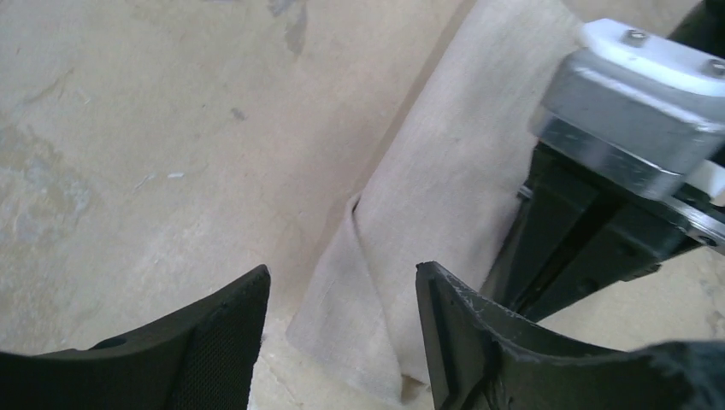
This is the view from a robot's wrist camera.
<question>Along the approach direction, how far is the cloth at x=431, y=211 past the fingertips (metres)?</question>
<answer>0.08 metres or so.</answer>
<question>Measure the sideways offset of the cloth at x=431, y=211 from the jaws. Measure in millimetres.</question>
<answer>48 millimetres to the right, approximately.</answer>
